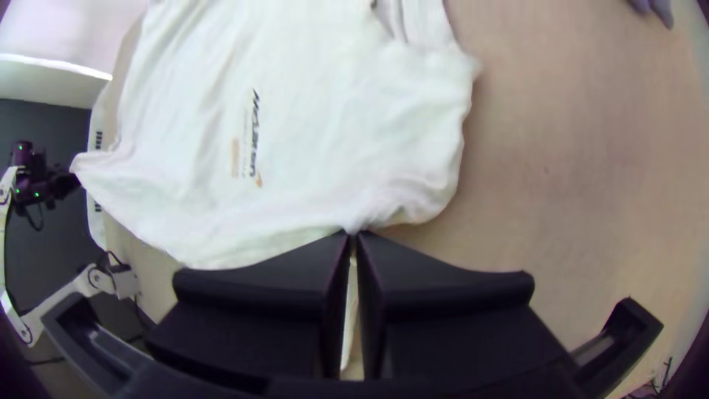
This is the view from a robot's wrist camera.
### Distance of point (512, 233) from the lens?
0.136 meters.

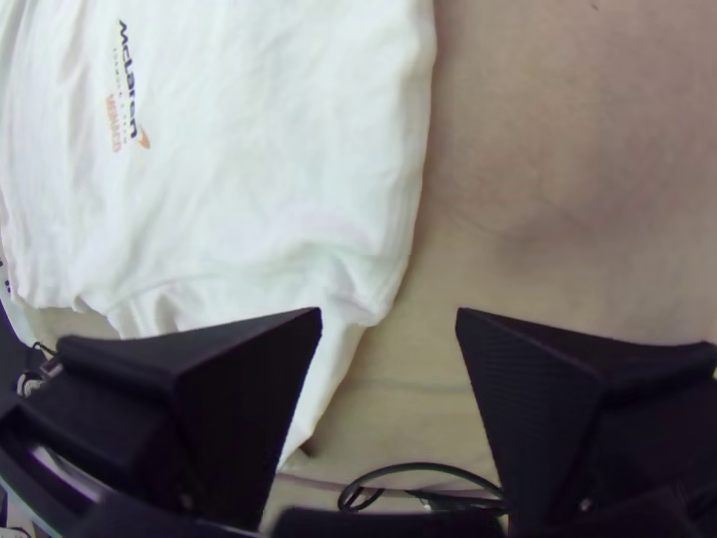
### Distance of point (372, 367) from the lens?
0.174 meters.

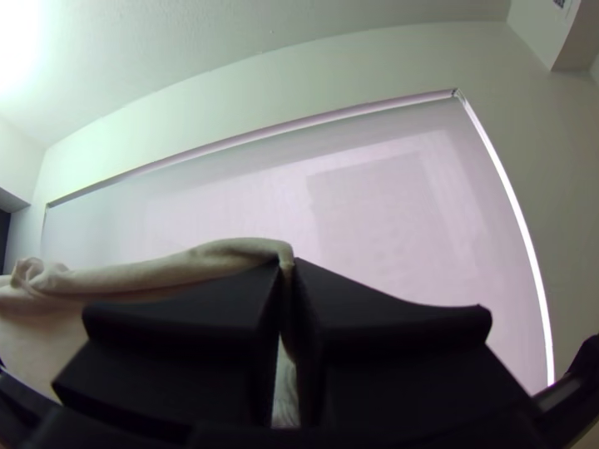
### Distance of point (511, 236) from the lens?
0.650 meters.

